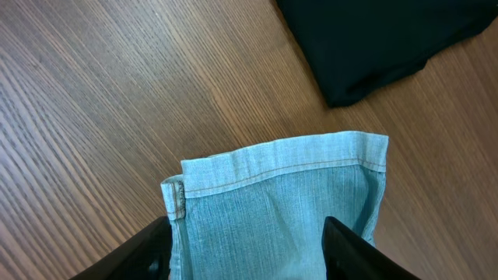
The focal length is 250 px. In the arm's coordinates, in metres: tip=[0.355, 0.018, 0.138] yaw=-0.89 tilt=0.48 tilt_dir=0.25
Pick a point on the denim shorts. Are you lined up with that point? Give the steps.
Denim shorts: pixel (253, 197)
Spot straight below the gripper: (217, 177)
Error right in the picture ≈ 0.032 m
Error up in the picture ≈ -0.019 m
Picture right, in the arm's axes = (cos(yaw), sin(yaw)) = (cos(-0.89), sin(-0.89)) = (0.629, -0.777)
Picture up, in the arm's axes = (-sin(yaw), cos(yaw)) = (0.777, 0.629)
Move = error right × picture right + error up × picture up = 0.032 × (0.629, -0.777) + (-0.019) × (0.777, 0.629) = (0.005, -0.037) m
Goal = tip + move = (0.355, 0.018) + (0.005, -0.037) = (0.360, -0.019) m
Distance to move = √(0.005² + (-0.037)²) = 0.037 m
Lined up (within 0.02 m)? 0.037 ≥ 0.02, so no
